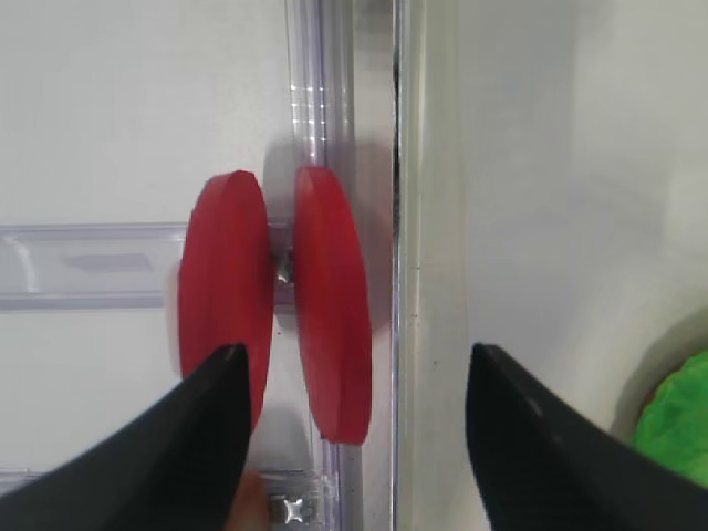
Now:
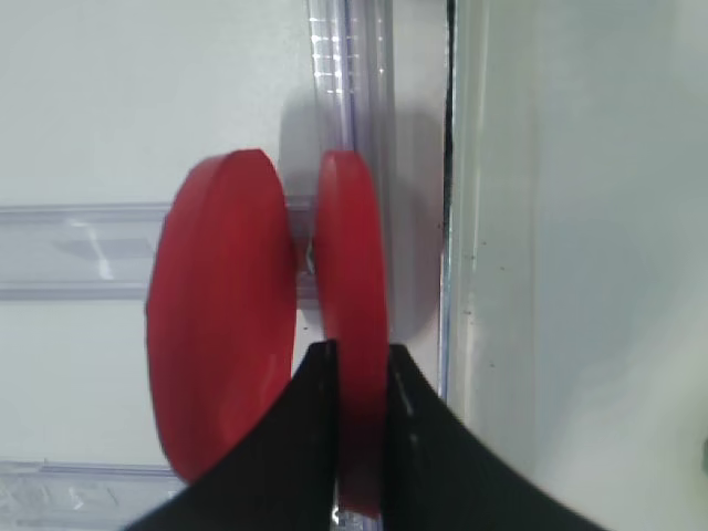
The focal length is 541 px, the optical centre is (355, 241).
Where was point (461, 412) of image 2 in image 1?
[411, 406]
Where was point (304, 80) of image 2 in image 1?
[284, 125]
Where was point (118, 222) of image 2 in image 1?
[121, 240]
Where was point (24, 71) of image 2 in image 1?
[52, 112]
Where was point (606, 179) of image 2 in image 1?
[517, 205]
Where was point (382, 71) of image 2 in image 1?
[346, 121]
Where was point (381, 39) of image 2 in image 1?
[345, 93]
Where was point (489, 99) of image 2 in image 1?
[427, 141]
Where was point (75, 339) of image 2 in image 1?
[71, 346]
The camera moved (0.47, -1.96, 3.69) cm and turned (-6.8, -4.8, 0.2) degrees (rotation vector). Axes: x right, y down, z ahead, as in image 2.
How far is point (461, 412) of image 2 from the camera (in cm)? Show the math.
Match in image 1: (411, 406)
Lens distortion: small
With the camera's turn undone = (411, 406) rotated by (6.8, 4.8, -0.2) degrees = (456, 339)
Disparity in y = 339 - 412 = -73 px
Pixels from centre = 339 - 241 = 98 px
Depth = (focal length · move down - pixels from centre · move ahead) / disparity = (541 · (-1.96) - 98 · 3.69) / (-73) = (-1060.36 - 361.62) / (-73) = -1421.98 / (-73) = 19.5 cm
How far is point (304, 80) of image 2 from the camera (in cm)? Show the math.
Match in image 1: (284, 125)
Lens distortion: small
With the camera's turn undone = (284, 125) rotated by (6.8, 4.8, -0.2) degrees = (328, 57)
Disparity in x = 328 - 304 = 24 px
Pixels from centre = 328 - 355 = -27 px
Depth = (focal length · move right - pixels from centre · move ahead) / disparity = (541 · 0.47 - (-27) · 3.69) / 24 = (254.27 - (-99.63)) / 24 = 353.9 / 24 = 14.7 cm
